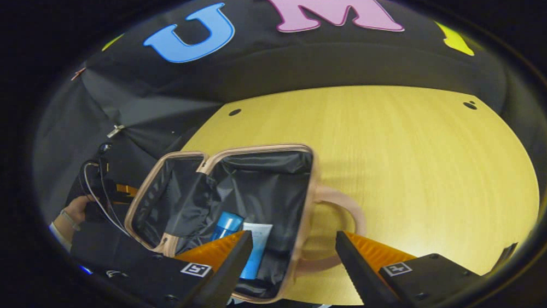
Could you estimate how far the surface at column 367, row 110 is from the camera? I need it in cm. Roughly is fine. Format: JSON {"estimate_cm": 39}
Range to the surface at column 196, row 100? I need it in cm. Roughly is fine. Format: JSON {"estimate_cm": 60}
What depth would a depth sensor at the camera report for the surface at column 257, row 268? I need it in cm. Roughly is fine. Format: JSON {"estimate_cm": 19}
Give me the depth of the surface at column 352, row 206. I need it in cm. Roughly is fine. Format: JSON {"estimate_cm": 20}
